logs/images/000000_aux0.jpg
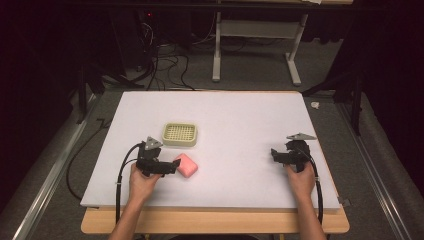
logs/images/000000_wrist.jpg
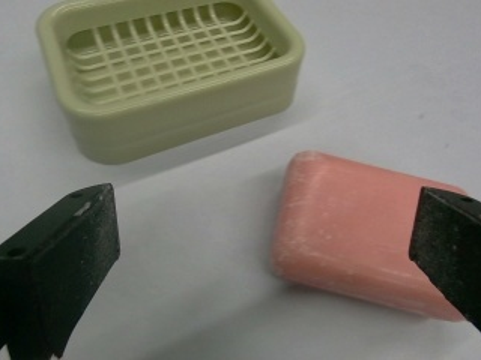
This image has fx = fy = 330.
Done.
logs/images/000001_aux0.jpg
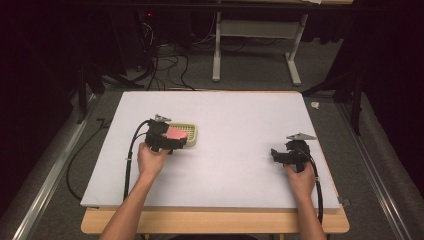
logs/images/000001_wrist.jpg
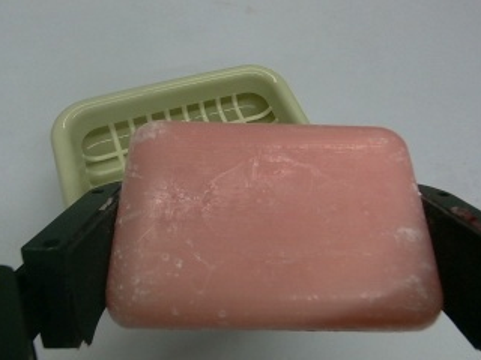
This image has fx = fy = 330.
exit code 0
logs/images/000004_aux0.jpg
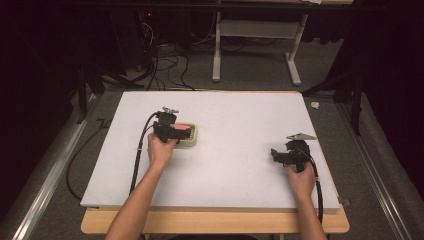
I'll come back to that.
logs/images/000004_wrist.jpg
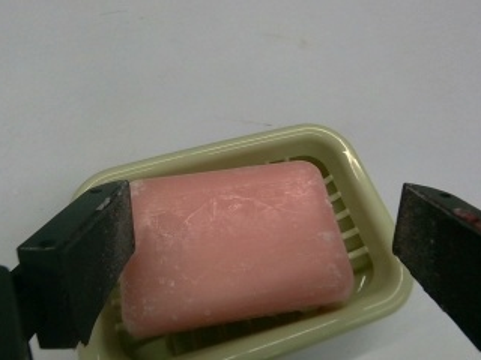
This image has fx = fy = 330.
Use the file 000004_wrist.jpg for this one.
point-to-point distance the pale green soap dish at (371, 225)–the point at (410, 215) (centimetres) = 4.7
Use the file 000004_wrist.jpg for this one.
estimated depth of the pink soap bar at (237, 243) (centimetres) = 10.8
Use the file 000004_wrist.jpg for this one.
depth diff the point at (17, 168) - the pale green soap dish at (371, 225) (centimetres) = 3.0
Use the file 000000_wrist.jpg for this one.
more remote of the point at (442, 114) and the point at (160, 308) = point at (442, 114)
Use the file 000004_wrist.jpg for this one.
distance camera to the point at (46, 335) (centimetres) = 6.5
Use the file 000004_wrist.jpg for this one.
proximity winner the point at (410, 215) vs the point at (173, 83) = point at (410, 215)
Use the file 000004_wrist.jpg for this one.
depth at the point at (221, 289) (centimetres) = 10.2
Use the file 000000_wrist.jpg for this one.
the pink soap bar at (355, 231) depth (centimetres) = 12.2
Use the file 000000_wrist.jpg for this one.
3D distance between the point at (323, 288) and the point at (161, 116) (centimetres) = 9.9
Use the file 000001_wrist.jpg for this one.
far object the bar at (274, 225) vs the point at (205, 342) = point at (205, 342)
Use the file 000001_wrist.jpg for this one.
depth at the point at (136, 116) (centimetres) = 16.8
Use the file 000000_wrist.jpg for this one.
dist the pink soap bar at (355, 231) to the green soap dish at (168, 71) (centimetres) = 12.0
